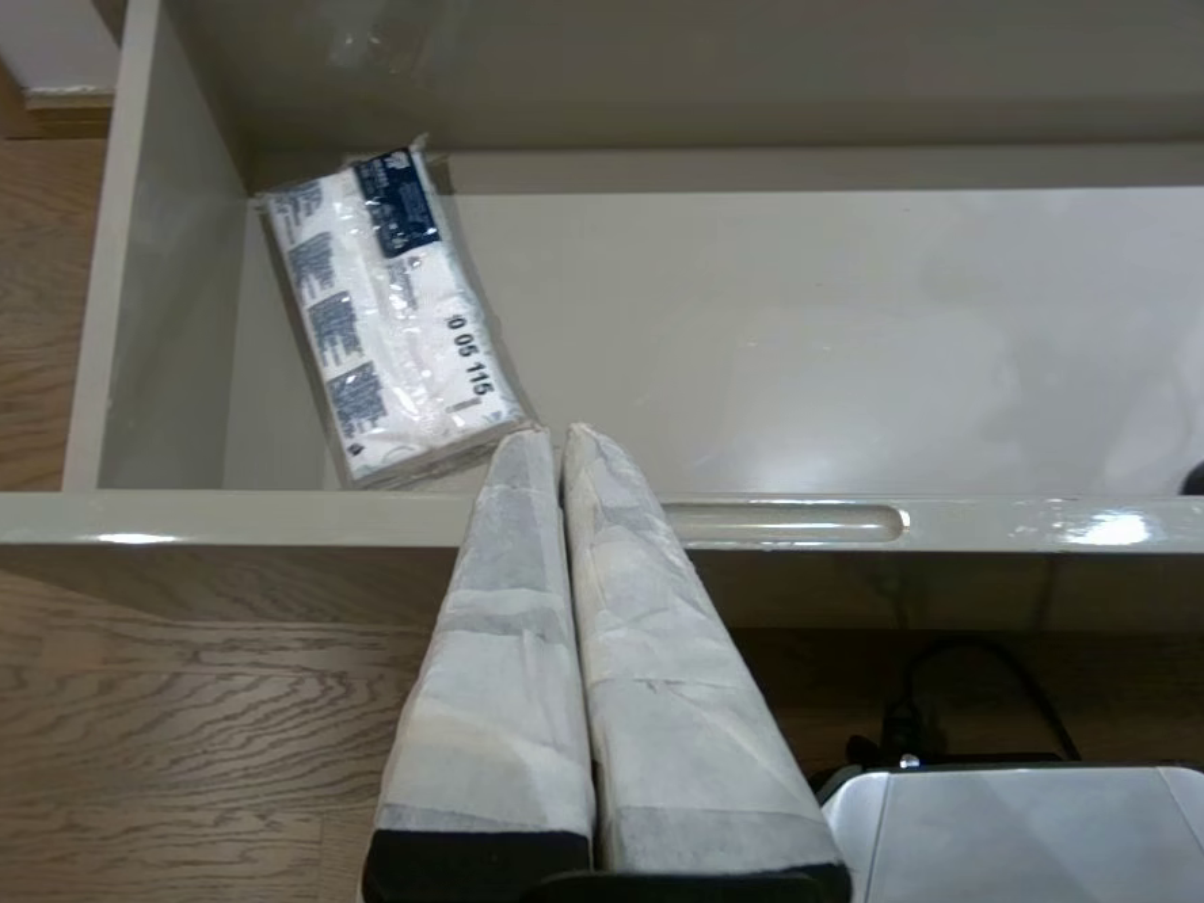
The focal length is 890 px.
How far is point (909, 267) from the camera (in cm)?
54.1
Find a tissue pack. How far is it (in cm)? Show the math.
Pixel: (387, 312)
Edges: (339, 172), (445, 471)
Span in pixels = √((445 - 339)² + (471 - 172)²) = 317 px
True span ≈ 19.4 cm
Distance from the camera = focal length · true span / span in pixels = 890 · 19.4 / 317 = 54.5 cm
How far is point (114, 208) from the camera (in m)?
0.40
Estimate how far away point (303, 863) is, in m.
0.84
